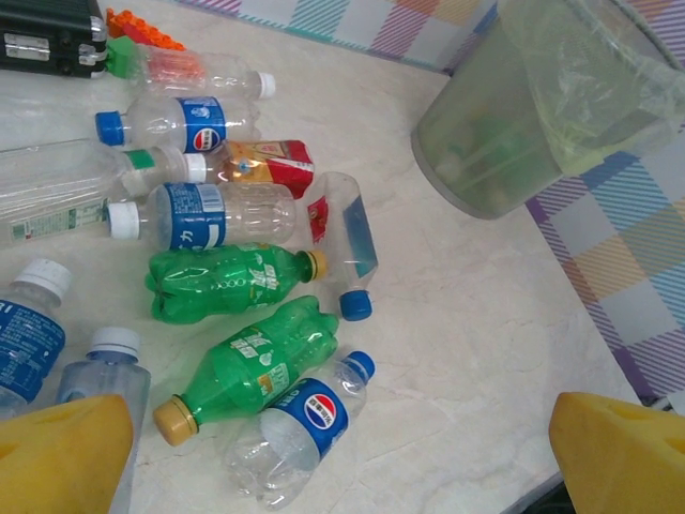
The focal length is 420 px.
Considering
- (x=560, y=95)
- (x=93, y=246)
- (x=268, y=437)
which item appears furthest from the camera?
(x=560, y=95)

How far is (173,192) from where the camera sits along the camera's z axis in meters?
0.346

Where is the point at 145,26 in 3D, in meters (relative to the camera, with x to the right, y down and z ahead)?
(-0.225, -0.273, 0.489)

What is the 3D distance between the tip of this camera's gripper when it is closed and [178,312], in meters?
0.259

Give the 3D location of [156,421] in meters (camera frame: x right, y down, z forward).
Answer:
(-0.122, 0.111, 0.284)

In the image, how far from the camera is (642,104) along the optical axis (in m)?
0.421

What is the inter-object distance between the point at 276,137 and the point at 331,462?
37.7 cm

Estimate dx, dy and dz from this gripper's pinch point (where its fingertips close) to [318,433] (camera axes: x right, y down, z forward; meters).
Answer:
(-0.014, 0.093, 0.215)

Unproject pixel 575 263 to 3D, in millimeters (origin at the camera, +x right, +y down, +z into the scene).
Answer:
(446, 10, 780)

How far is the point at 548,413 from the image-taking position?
1.717ft

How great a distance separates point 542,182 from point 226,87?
440 millimetres

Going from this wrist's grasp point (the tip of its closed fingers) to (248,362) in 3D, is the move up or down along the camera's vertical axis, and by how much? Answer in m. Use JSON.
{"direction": "down", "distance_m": 0.041}

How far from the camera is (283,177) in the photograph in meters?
0.433

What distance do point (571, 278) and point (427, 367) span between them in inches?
18.83

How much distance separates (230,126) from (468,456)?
0.420 meters

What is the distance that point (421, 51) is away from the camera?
0.849 metres

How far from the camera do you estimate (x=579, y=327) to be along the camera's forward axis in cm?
65.3

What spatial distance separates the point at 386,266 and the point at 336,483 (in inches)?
9.79

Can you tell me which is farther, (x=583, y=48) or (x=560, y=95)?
(x=560, y=95)

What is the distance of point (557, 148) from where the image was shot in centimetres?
52.0

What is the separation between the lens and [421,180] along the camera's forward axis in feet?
2.096

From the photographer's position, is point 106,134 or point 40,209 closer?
point 40,209

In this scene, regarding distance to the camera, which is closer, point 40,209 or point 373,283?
point 40,209

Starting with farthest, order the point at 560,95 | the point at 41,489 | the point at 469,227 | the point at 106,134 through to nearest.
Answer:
the point at 469,227
the point at 560,95
the point at 106,134
the point at 41,489

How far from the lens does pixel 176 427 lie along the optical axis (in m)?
0.279

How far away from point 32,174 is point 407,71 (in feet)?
2.231

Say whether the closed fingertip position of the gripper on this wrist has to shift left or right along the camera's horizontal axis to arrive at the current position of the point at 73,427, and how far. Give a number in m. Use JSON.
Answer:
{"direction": "left", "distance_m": 0.048}
